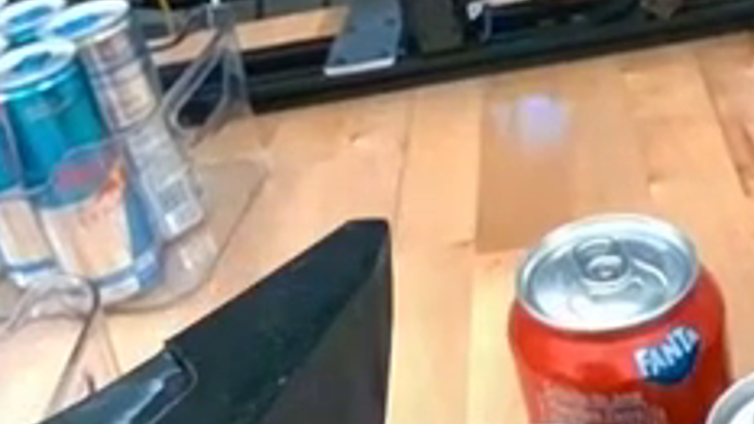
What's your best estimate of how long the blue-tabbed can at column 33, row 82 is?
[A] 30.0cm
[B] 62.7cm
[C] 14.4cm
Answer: [C]
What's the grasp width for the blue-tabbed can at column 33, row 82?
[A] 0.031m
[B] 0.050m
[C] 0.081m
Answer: [B]
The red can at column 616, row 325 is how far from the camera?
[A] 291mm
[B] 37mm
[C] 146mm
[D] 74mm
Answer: [A]
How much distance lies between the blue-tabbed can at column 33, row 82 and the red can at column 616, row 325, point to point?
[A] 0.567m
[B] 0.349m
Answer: [B]
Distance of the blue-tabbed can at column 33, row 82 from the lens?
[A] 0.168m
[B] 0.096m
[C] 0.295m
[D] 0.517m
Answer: [D]
